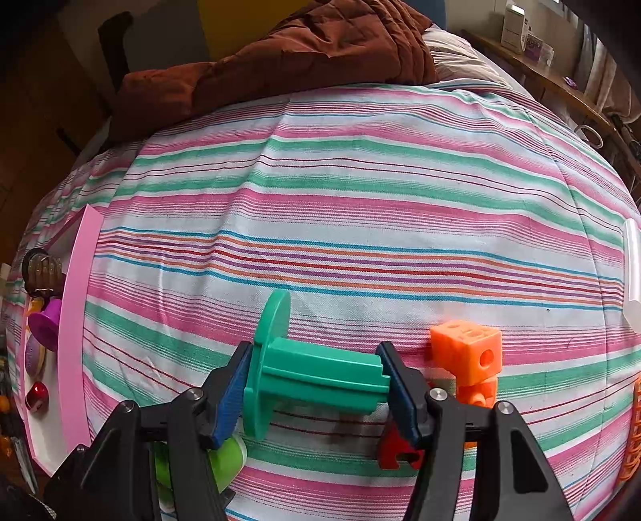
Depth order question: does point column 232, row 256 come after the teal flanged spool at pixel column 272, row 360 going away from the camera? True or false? True.
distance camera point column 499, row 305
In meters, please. 0.120 meters.
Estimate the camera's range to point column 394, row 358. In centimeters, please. 9.7 centimeters.
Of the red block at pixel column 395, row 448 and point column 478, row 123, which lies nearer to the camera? The red block at pixel column 395, row 448.
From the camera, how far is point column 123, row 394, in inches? 4.9 inches.
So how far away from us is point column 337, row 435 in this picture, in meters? 0.108 meters.
